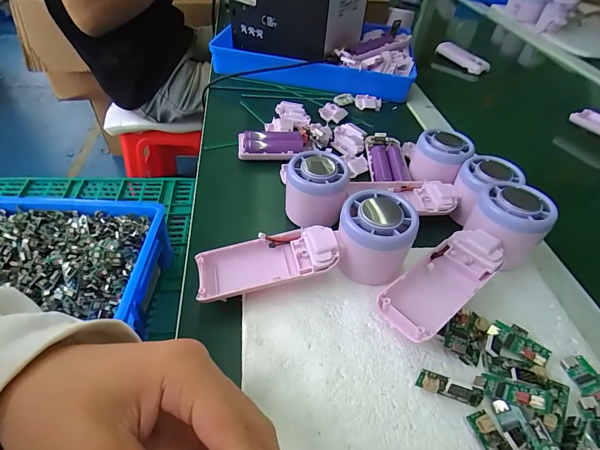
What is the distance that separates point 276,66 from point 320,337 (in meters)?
0.407

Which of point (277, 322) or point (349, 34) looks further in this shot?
point (349, 34)

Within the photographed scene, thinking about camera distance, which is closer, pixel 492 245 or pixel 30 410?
pixel 30 410

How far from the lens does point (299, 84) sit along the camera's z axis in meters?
0.521

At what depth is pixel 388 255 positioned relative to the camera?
0.260 metres

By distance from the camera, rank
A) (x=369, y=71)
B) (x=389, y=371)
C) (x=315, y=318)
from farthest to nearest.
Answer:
(x=369, y=71) > (x=315, y=318) > (x=389, y=371)

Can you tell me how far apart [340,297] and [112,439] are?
167 mm

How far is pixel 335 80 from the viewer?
20.17 inches

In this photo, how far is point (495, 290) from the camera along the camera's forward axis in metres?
0.267

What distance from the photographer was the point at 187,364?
0.155 m

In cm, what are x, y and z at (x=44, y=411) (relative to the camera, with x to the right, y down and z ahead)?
(-10.4, 7.6, 13.9)

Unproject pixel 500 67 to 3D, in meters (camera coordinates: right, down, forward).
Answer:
(0.596, -0.468, 1.014)

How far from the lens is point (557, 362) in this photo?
23.4cm

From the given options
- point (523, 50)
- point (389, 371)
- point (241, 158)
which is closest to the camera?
point (389, 371)

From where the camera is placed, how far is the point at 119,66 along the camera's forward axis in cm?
77.1

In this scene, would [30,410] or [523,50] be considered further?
[523,50]

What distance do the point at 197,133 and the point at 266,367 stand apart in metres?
0.831

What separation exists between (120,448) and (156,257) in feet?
1.692

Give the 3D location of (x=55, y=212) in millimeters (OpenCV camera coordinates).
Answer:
(-441, -22, 615)

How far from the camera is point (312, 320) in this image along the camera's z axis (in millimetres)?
245

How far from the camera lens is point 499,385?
21.3cm

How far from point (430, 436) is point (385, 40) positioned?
0.526 metres

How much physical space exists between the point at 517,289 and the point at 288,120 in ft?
1.043
